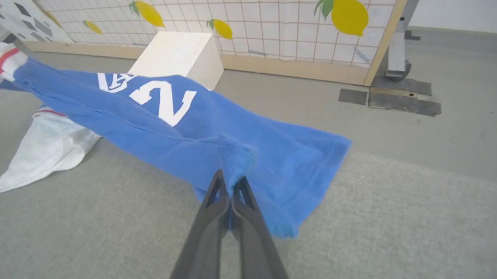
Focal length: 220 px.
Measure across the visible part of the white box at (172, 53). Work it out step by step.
Real size ≈ 26.6 cm
Opposite edges: (145, 48), (221, 63)
Size in pixels = √((221 - 145)² + (63 - 48)²) = 77 px
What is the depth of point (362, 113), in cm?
58.8
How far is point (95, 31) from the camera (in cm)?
90.0
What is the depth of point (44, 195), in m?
0.232
